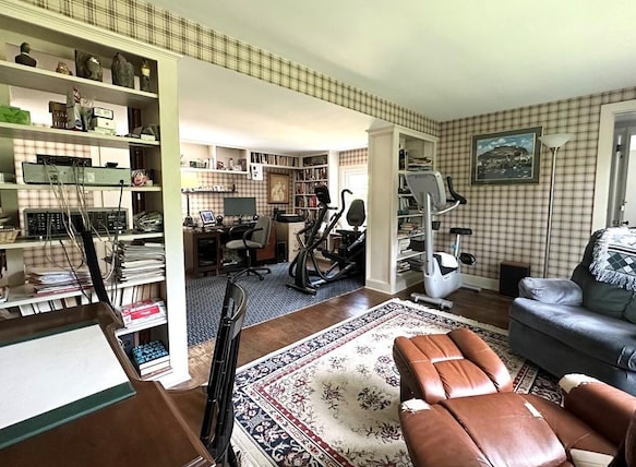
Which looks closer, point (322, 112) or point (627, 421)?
point (627, 421)

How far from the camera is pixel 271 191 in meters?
6.40

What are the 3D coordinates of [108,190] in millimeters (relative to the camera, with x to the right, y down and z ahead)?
(-1217, -250, 1749)

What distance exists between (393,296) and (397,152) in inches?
70.3

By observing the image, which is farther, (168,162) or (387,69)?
(387,69)

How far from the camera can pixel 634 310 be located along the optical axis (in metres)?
2.12

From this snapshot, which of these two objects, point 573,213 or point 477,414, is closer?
point 477,414

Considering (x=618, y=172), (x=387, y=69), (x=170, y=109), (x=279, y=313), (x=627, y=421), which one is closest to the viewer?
(x=627, y=421)

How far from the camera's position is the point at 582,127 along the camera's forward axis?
346 cm

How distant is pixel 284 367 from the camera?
7.14 feet

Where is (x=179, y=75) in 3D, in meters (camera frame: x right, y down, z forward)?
(-1.08, -1.23, 2.37)

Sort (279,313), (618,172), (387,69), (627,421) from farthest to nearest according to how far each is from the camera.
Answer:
(618,172)
(279,313)
(387,69)
(627,421)

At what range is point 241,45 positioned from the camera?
2.27 metres

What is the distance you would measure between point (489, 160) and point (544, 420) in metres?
3.70

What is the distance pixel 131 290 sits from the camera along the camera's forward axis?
6.31ft

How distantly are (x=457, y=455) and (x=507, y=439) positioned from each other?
0.96ft

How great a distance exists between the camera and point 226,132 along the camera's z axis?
449 centimetres

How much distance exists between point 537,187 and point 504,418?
11.6 ft

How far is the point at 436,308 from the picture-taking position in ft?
11.2

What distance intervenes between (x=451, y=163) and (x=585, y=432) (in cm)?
397

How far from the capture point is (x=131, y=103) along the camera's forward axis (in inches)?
77.0

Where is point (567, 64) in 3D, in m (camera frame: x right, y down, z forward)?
(2.10, -1.42, 2.64)

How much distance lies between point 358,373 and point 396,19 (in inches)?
91.6
